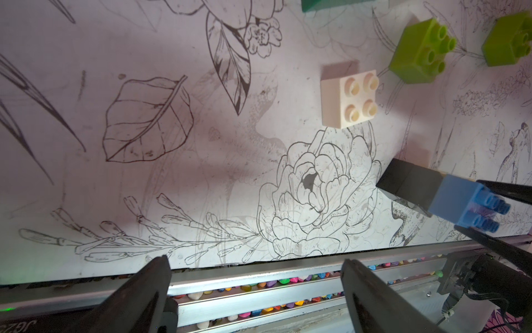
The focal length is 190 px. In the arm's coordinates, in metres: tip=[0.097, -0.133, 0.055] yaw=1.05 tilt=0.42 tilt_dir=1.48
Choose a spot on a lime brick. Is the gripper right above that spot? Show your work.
Lime brick: pixel (425, 42)
Where the gripper would land: (232, 216)
Gap right in the image ≈ 0.145 m
Gap up in the image ≈ 0.114 m
Image right, in the arm's axes = (cos(yaw), sin(yaw)) = (cos(1.05), sin(1.05)) = (0.498, 0.867)
Image up, in the arm's axes = (-sin(yaw), cos(yaw)) = (-0.867, 0.498)
Move = gap right * image right + gap up * image up = 0.145 * (0.498, 0.867) + 0.114 * (-0.867, 0.498) = (-0.027, 0.182) m
New position = tip + move = (0.097, -0.133) + (-0.027, 0.182) = (0.070, 0.049) m
Distance to move = sqrt((-0.027)^2 + 0.182^2) = 0.184 m
Lined up (within 0.02 m)? 0.184 >= 0.02, so no
